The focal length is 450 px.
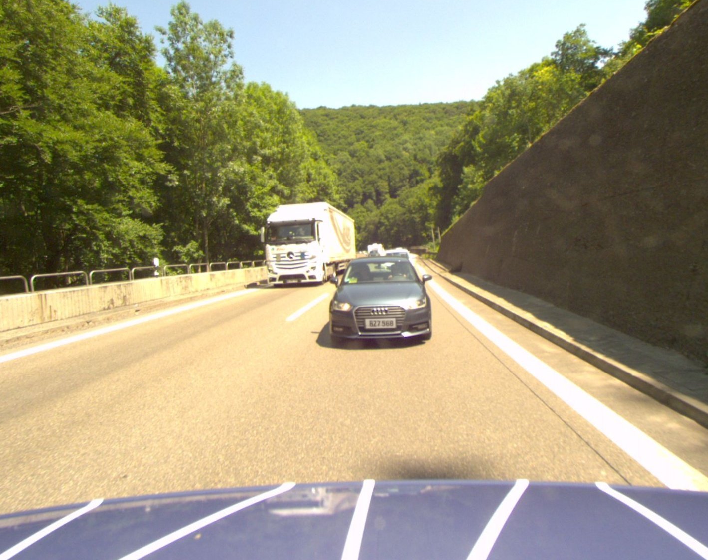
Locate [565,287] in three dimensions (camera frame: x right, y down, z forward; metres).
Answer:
(4.35, 0.14, 9.13)

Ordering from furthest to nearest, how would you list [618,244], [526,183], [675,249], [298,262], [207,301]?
[298,262], [207,301], [526,183], [618,244], [675,249]

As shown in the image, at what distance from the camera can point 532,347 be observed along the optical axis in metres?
7.36

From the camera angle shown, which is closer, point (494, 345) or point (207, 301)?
point (494, 345)

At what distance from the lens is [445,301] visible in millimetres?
13755

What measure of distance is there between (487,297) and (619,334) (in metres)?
6.43

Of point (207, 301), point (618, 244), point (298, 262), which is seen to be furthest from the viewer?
point (298, 262)

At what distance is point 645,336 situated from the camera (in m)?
6.01

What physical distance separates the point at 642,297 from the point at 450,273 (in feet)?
58.3

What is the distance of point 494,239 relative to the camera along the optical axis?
17419mm

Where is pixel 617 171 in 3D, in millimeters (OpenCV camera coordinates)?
(4735, -1941, 7829)

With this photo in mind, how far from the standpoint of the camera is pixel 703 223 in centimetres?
529

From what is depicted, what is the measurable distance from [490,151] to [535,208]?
202 ft

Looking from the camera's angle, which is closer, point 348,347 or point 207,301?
point 348,347

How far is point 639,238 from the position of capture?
6680 mm

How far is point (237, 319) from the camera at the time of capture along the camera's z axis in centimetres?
1194

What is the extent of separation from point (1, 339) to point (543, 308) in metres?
11.4

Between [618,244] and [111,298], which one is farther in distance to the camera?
[111,298]

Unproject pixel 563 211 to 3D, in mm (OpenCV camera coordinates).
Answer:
(4877, -1595, 10261)

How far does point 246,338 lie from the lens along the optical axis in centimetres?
927

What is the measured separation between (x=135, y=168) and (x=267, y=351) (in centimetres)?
2235

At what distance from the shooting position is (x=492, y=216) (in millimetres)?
18960

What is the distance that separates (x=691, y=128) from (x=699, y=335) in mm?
2934
